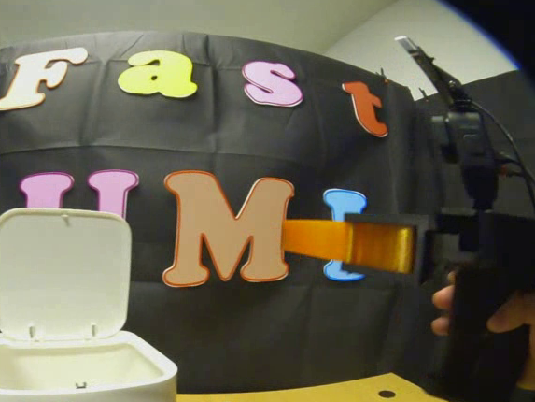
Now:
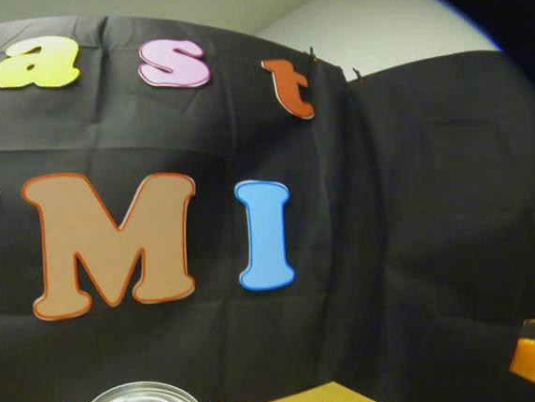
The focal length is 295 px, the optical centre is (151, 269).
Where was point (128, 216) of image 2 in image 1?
[243, 209]
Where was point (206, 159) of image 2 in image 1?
[302, 168]
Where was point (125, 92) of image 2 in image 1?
[236, 107]
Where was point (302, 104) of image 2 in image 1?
[377, 123]
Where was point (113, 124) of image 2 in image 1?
[229, 134]
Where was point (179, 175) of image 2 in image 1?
[282, 180]
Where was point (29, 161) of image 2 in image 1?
[162, 158]
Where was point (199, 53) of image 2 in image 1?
[291, 76]
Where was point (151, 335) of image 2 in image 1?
[252, 308]
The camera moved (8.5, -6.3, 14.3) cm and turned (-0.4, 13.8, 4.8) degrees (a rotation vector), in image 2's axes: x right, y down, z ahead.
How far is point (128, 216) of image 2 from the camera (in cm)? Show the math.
Same point in image 1: (243, 209)
Lens distortion: too large to triangulate
Estimated depth ≈ 54.0 cm
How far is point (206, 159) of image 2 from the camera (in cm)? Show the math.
Same point in image 1: (302, 168)
Lens distortion: too large to triangulate
Estimated depth ≈ 57.3 cm
